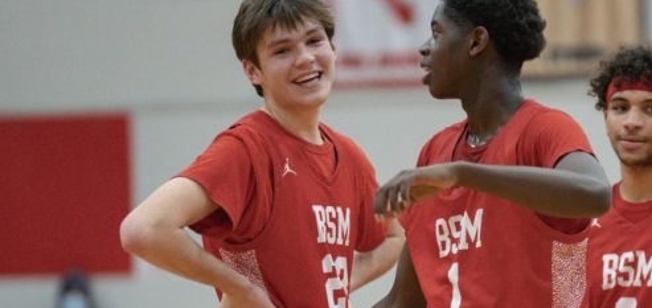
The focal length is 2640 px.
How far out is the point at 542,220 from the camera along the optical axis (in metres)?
6.28

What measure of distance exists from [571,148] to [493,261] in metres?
0.43

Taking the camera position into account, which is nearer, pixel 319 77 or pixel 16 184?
pixel 319 77

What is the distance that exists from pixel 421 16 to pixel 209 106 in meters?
1.79

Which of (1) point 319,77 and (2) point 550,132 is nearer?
(2) point 550,132

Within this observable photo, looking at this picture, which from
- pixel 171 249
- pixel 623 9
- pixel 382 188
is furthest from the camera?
pixel 623 9

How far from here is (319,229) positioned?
7.66 metres

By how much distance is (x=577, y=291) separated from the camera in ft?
20.9

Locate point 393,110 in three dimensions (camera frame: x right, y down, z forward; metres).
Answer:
(0.45, -0.29, 17.67)

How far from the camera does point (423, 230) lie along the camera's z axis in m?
6.65

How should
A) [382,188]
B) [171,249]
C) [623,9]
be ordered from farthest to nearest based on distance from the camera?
1. [623,9]
2. [171,249]
3. [382,188]

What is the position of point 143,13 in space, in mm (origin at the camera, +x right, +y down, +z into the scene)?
(-1289, -990, 18735)

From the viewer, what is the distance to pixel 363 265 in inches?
334

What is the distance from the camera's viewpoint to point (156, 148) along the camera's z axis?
1864 centimetres

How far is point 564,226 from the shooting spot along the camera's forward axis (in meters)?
6.29

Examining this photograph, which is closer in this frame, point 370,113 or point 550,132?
point 550,132

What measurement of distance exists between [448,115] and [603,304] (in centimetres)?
975

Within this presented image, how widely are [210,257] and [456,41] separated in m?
1.19

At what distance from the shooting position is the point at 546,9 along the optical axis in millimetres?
16724

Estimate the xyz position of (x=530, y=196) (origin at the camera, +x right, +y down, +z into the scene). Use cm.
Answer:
(44, 9, 565)

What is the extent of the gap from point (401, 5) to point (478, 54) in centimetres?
1103

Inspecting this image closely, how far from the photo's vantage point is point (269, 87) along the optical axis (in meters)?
7.83

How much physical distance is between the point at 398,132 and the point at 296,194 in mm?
10061
